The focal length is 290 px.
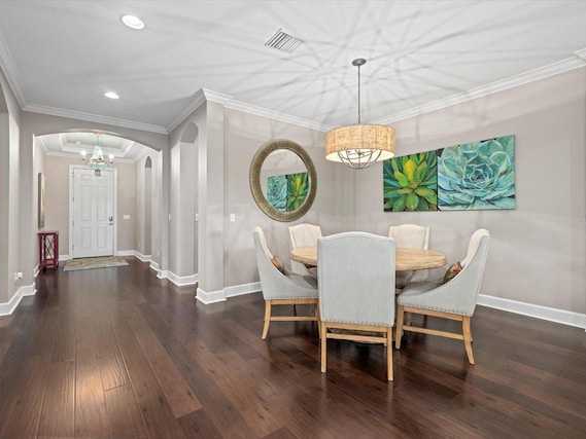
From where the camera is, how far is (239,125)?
400cm

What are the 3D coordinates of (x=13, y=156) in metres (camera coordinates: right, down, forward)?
(-3.31, -0.74, 3.35)

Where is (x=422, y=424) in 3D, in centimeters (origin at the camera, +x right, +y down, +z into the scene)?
(68, 108, 152)

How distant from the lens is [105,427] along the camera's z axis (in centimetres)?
148

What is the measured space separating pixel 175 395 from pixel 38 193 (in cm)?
561

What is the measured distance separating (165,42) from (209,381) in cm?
278

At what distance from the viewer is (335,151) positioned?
9.26 feet

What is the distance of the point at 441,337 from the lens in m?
2.62

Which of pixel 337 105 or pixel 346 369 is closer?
pixel 346 369

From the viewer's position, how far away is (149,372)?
1997 millimetres

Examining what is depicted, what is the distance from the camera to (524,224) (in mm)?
3188

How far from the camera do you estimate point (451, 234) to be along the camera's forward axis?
3760 millimetres

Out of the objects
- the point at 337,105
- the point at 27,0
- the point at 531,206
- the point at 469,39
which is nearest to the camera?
the point at 27,0

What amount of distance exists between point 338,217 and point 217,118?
2.64 m

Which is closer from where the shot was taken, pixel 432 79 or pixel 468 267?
pixel 468 267

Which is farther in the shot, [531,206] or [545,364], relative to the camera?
[531,206]

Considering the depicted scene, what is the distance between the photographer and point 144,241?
6.74 m

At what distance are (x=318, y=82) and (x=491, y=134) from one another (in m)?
2.12

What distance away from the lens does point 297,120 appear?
4595 mm

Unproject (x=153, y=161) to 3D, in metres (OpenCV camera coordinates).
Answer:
(-2.85, -1.18, 5.85)

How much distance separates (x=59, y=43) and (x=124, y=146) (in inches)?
181

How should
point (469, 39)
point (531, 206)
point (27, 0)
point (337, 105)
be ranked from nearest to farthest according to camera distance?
point (27, 0) → point (469, 39) → point (531, 206) → point (337, 105)

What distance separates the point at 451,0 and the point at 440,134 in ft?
6.72
